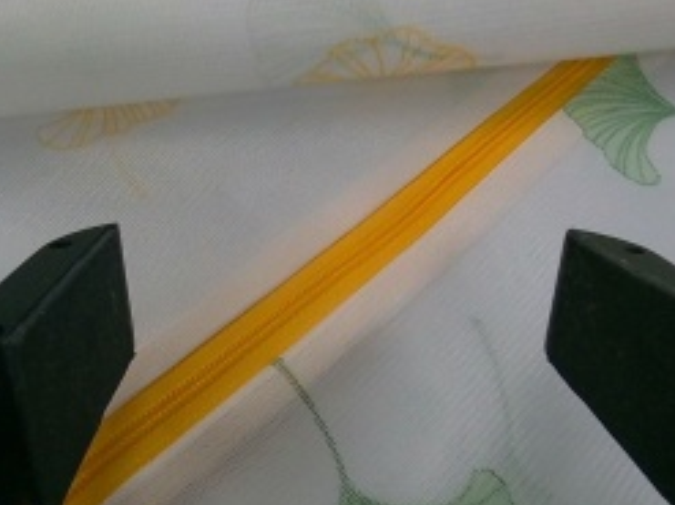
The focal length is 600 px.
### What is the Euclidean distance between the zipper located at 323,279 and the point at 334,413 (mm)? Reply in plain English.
The real-world distance between the zipper located at 323,279 and the point at 334,413 is approximately 30mm.

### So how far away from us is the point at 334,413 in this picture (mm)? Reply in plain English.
From the lens, the point at 334,413 is about 120mm away.

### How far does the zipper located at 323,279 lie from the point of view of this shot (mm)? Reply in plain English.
The zipper located at 323,279 lies at roughly 133mm from the camera.

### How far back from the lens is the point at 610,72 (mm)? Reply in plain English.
The estimated depth of the point at 610,72 from the camera is 169mm.

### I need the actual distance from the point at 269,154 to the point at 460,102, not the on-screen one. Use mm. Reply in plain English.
Measured point to point, the point at 269,154 and the point at 460,102 are 53mm apart.

